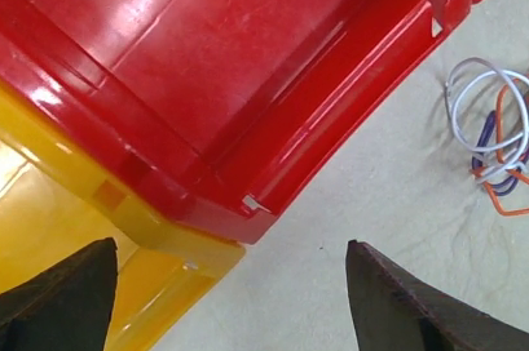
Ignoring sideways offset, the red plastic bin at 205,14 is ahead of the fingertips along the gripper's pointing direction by 9.7 centimeters.
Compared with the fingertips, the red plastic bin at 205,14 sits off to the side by 1.2 centimeters left.
